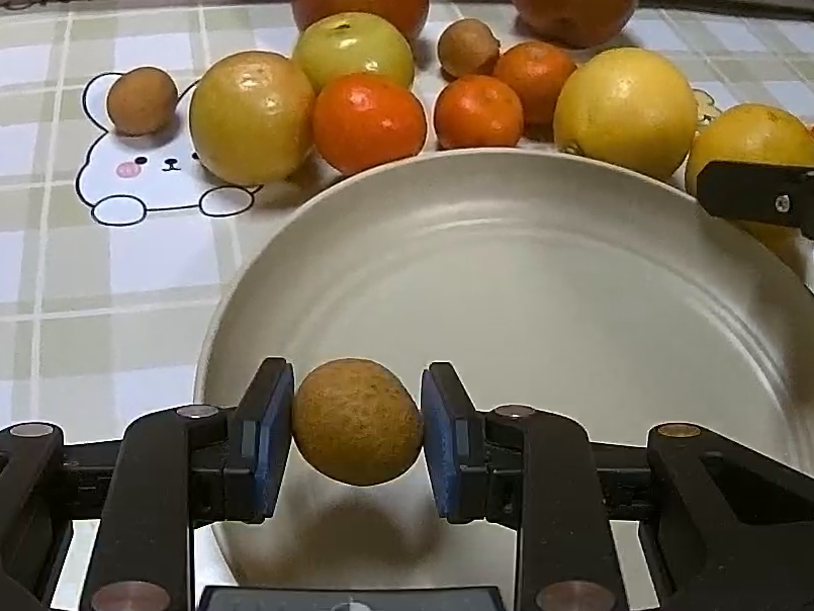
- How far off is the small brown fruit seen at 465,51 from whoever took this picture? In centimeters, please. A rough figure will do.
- Its depth is about 32 cm.
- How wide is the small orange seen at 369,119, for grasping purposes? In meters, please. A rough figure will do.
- Somewhere near 0.04 m.
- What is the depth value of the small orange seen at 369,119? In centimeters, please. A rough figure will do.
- I'd estimate 24 cm.
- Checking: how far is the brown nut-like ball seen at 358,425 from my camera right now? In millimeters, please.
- About 132 mm from the camera.
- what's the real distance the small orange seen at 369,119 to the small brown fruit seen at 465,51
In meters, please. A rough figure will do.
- I'd say 0.09 m.
